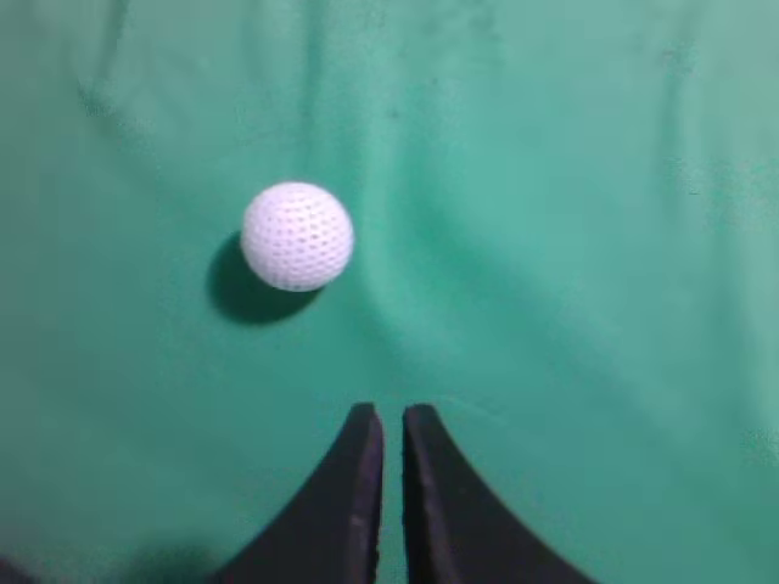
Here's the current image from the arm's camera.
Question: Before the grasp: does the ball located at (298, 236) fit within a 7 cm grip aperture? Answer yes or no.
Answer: Yes

